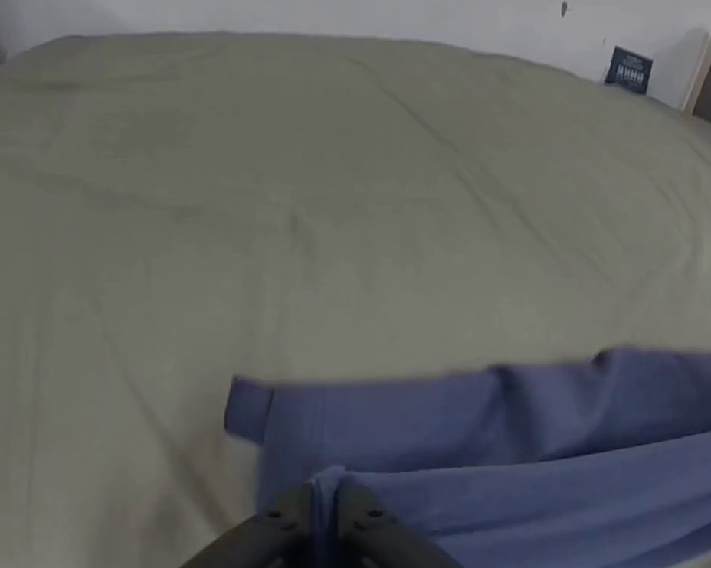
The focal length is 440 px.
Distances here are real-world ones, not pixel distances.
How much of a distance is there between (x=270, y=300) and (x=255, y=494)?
0.121 meters

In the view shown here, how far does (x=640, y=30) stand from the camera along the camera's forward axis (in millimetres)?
1032

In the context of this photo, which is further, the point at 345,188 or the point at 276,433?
the point at 345,188

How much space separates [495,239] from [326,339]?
17.5 centimetres

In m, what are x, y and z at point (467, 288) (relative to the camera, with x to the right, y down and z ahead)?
(0.077, 0.003, 0.294)

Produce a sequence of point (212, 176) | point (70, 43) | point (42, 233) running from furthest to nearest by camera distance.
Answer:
point (70, 43) > point (212, 176) > point (42, 233)

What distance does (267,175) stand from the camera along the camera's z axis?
0.366 metres

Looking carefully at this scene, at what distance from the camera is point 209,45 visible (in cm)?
73.2

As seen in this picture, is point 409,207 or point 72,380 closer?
point 72,380

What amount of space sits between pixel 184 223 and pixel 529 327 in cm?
25.6

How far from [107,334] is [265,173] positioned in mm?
203

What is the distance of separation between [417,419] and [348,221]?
0.171 m

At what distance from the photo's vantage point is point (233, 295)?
262mm

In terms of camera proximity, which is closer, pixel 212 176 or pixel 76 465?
pixel 76 465

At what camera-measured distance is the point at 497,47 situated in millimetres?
1073

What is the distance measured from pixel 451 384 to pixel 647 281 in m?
0.244

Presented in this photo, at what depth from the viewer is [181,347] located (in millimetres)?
229

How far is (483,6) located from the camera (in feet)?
3.254

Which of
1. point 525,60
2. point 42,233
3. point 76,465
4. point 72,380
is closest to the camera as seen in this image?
point 76,465

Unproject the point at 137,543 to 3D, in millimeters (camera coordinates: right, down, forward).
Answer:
(-94, 113, 151)

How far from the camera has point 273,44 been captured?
2.505ft

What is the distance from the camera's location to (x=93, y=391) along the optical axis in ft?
0.656

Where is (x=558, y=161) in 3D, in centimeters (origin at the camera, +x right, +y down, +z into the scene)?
(25.0, -15.2, 48.9)
